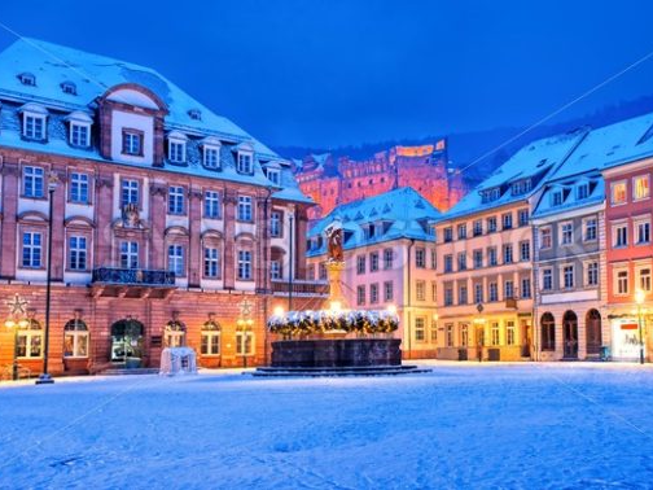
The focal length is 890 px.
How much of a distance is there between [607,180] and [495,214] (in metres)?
11.7

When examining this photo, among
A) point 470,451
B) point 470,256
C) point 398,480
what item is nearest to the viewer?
point 398,480

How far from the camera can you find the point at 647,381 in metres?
25.4

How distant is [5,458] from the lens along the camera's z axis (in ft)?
36.0

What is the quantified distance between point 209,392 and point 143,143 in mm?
28339

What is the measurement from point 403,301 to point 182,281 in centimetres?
2684

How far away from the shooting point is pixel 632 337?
5307 cm

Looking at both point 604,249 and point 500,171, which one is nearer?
point 604,249

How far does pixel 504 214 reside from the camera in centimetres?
6512

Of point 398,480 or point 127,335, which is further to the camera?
point 127,335

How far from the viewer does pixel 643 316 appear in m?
52.2

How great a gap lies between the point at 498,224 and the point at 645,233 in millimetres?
14495

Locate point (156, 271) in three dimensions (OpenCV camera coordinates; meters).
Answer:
(-9.18, 1.43, 48.38)

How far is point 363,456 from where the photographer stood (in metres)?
10.3

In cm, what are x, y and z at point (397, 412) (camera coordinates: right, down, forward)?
(126, 299, 1587)

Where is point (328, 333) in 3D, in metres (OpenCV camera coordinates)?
(0.09, 3.93, 39.51)

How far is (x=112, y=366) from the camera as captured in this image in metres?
47.2

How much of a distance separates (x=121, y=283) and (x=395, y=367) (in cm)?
1858

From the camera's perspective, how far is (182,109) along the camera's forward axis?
54686 millimetres

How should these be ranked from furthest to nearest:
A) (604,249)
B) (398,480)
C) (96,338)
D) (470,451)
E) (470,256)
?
1. (470,256)
2. (604,249)
3. (96,338)
4. (470,451)
5. (398,480)

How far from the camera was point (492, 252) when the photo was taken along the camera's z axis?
66.2 meters

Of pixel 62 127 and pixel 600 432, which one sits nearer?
pixel 600 432

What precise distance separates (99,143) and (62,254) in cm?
645
